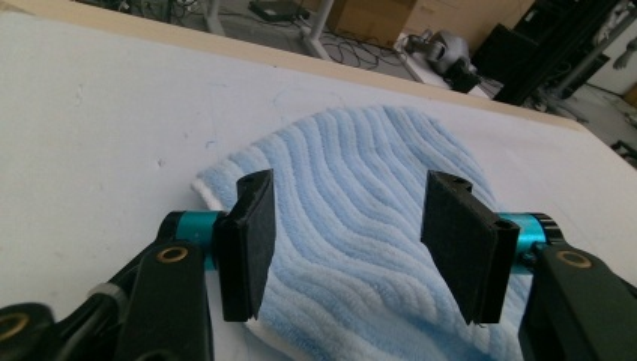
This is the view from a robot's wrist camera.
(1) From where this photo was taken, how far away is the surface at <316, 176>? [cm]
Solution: 21.3 centimetres
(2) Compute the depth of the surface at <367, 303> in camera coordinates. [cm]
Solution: 16.3 centimetres
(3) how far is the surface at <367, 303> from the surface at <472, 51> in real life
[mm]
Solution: 3397 millimetres
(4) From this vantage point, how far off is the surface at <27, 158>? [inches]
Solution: 6.1 inches
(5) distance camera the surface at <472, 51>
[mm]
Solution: 2996 millimetres
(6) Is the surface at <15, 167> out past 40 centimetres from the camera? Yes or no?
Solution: no
